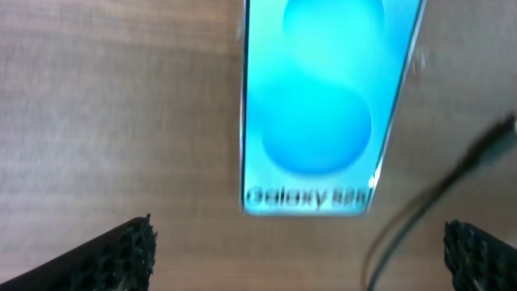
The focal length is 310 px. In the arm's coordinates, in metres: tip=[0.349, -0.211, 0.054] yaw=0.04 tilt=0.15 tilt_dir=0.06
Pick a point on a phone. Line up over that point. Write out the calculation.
Phone: at (336, 0)
Going straight down, the gripper lands at: (285, 144)
Error right in the picture ≈ 0.020 m
Error up in the picture ≈ 0.062 m
Picture right, in the arm's axes = (cos(yaw), sin(yaw)) = (cos(0.04), sin(0.04)) = (0.999, 0.040)
Picture up, in the arm's axes = (-sin(yaw), cos(yaw)) = (-0.040, 0.999)
Move = error right · picture right + error up · picture up = 0.020 · (0.999, 0.040) + 0.062 · (-0.040, 0.999) = (0.018, 0.063) m
Target = tip + move = (0.349, -0.211) + (0.018, 0.063) = (0.367, -0.148) m
Length of the move = √(0.018² + 0.063²) = 0.066 m
Already lined up (within 0.02 m)? 0.066 ≥ 0.02, so no
